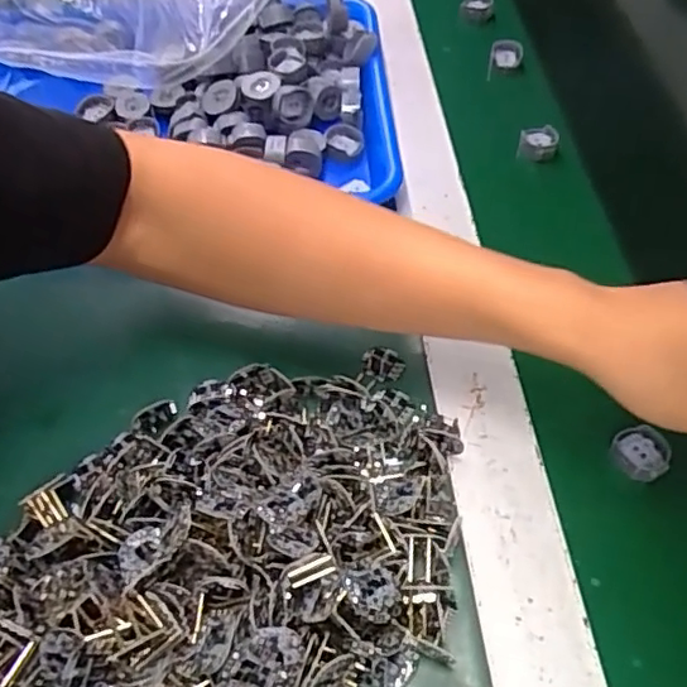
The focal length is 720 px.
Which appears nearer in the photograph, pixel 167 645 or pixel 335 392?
pixel 167 645

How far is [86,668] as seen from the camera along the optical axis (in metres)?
0.289

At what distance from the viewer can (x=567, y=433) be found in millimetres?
393

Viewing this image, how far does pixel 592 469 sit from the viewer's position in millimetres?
384

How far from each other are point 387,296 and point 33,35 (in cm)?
40.9

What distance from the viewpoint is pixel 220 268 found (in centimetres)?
36.2

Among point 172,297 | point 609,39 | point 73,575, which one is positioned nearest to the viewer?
point 73,575

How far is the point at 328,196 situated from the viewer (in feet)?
1.173

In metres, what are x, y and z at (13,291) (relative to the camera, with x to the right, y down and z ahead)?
(-0.218, -0.035, 0.472)

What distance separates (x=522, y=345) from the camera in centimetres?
34.4

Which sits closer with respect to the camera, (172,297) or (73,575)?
(73,575)

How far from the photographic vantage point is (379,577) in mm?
312

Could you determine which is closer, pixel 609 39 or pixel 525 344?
pixel 525 344

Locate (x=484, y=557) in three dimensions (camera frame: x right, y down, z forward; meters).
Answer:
(0.069, 0.104, 0.350)

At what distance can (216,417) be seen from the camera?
377 millimetres

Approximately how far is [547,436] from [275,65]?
32.3cm

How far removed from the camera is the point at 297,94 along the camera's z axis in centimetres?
50.4

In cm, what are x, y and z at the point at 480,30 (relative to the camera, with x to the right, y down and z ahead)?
(12.4, -28.3, 65.0)

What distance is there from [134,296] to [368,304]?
0.194 metres

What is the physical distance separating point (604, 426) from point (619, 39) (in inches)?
43.54

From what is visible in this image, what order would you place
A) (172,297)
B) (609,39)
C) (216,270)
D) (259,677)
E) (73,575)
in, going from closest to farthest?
(259,677), (73,575), (216,270), (172,297), (609,39)

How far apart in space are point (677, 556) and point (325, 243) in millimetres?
235

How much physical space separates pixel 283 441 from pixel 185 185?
0.136 m
